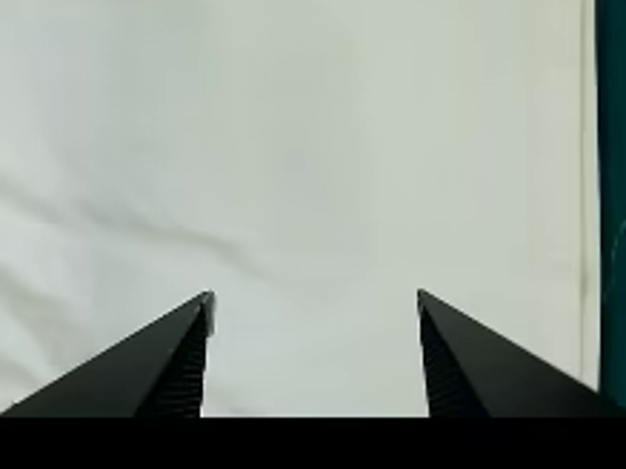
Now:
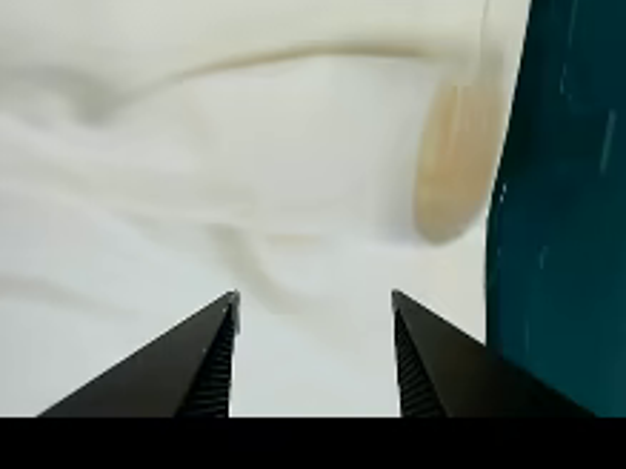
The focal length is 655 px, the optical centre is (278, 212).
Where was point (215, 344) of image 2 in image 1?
on the gripper
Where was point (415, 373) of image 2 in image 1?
on the gripper
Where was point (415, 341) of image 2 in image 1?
on the gripper
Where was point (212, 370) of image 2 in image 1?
on the gripper
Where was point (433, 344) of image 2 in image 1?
on the gripper
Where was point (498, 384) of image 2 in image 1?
on the gripper
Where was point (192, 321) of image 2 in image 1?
on the gripper
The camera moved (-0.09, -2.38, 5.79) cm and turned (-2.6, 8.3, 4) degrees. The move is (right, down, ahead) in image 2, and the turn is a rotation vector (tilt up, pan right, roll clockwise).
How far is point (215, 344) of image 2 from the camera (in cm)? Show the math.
Match in image 1: it moves with the camera, so can't triangulate
Depth by eye ≈ 14.1 cm
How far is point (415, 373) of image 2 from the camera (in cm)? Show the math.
Match in image 1: it moves with the camera, so can't triangulate
Depth by eye ≈ 13.9 cm
